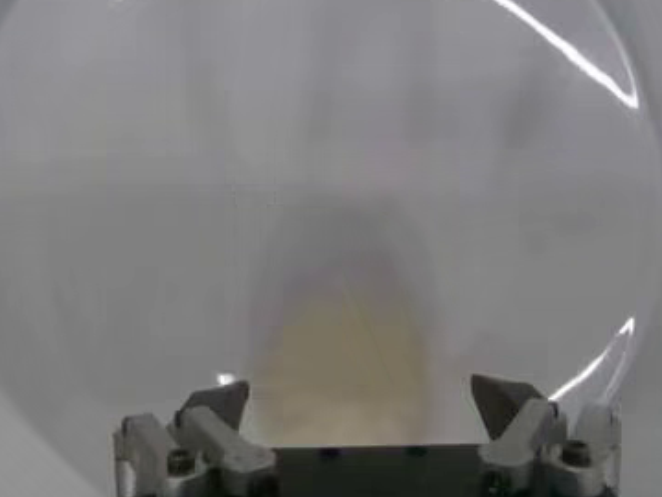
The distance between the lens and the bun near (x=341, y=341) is 29 cm.
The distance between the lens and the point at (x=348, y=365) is 29 cm.
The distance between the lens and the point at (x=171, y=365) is 29 cm.
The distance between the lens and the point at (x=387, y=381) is 29 cm.
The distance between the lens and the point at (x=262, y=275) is 29 cm.
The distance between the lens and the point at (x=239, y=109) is 29 cm.
